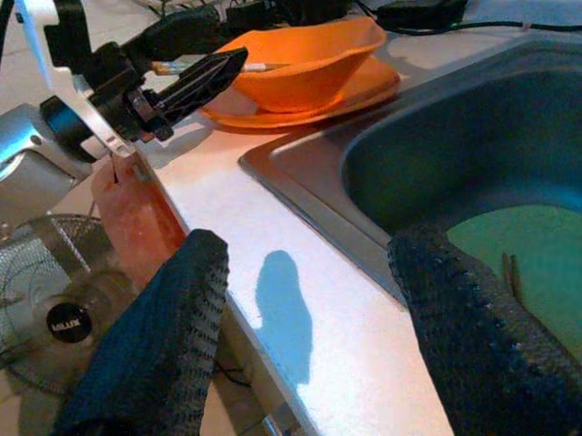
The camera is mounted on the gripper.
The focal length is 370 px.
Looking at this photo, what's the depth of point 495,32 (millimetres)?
510 mm.
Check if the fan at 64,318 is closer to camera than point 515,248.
No.
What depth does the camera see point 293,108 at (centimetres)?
36.0 cm.
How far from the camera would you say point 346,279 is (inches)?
7.9 in.
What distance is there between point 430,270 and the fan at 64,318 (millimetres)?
936 mm.
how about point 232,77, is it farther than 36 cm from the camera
No.
